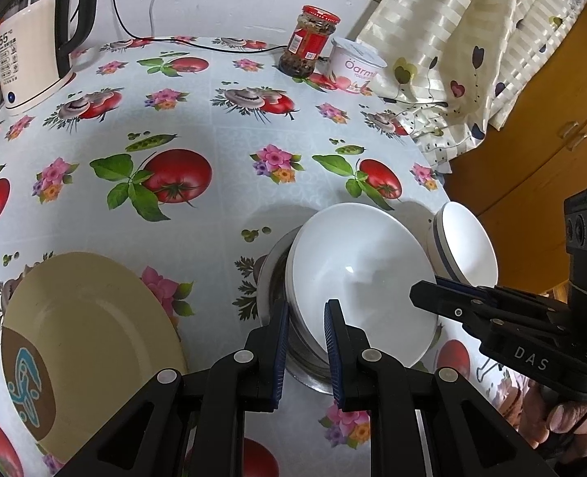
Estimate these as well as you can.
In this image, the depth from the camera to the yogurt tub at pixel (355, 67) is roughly 372 mm.
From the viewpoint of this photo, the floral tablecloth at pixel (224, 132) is 259 mm away.
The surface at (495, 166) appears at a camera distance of 720 mm.
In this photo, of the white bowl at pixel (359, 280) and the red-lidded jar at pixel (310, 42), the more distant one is the red-lidded jar.
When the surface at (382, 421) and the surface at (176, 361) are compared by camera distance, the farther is the surface at (176, 361).
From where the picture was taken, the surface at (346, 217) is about 165 mm away.
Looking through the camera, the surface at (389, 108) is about 554 mm away.
